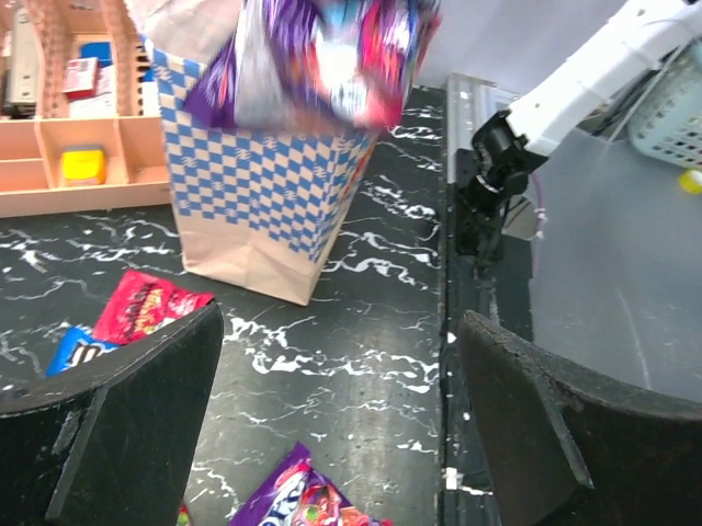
Would the gripper have to move left or right to meet the red packet at (147, 301)?
left

My fingers vs the blue chocolate packet at (79, 347): how far apart, left to right?
left 10.5 in

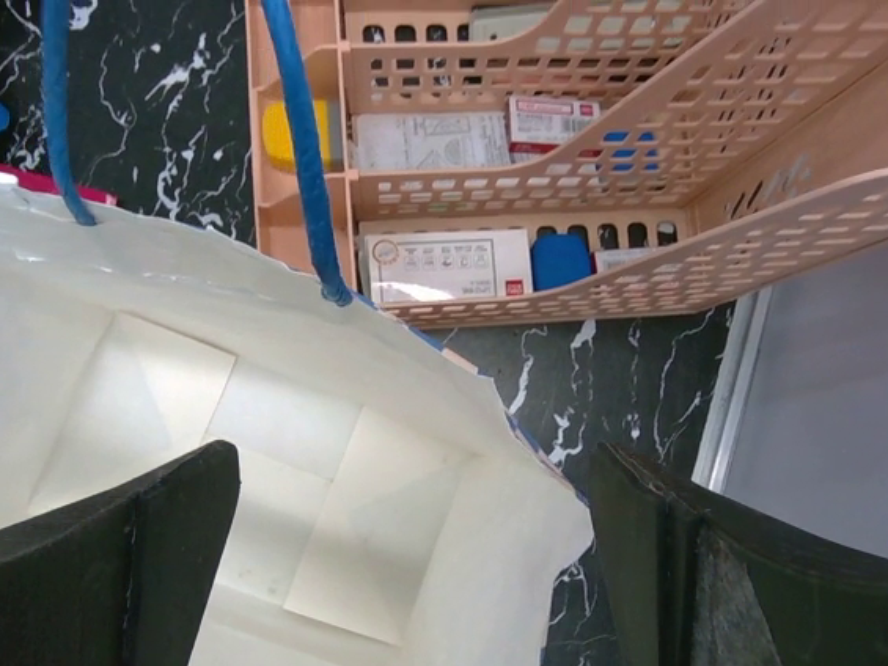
Would the gripper have to move left or right to meet the paper bag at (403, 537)?
left

My fingers vs the peach organizer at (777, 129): how far apart, left to right?
right 7.8 in

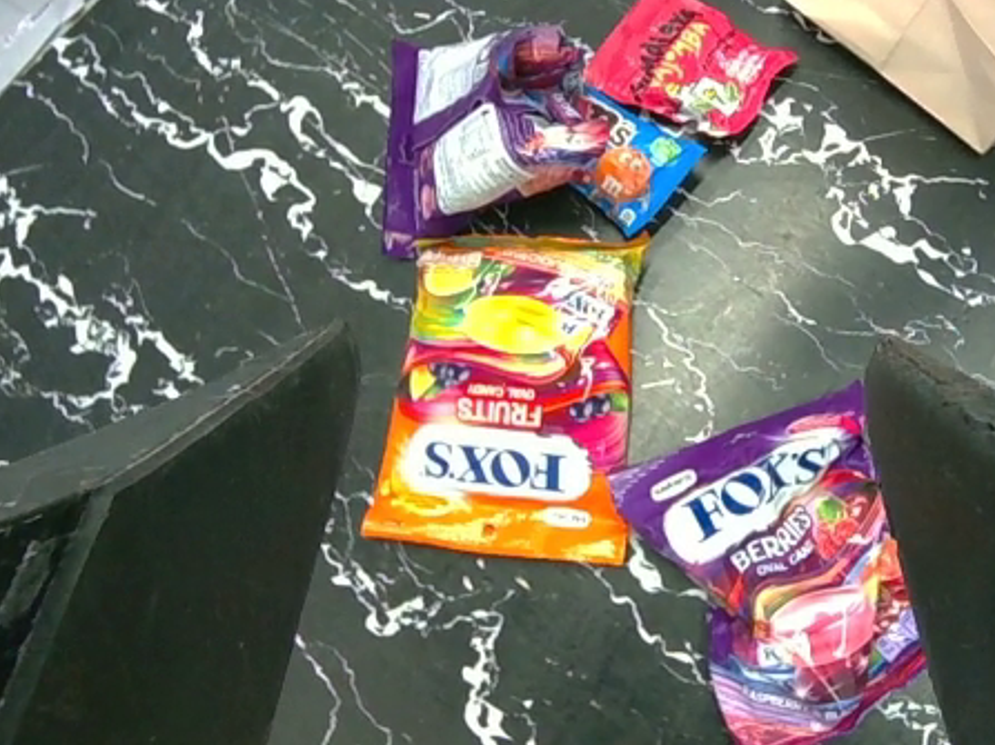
Would the gripper have to move left or right to meet the red packet at (673, 61)?
right

My fingers vs the purple packet at (490, 127): how far apart, left to right?
left 2.5 in

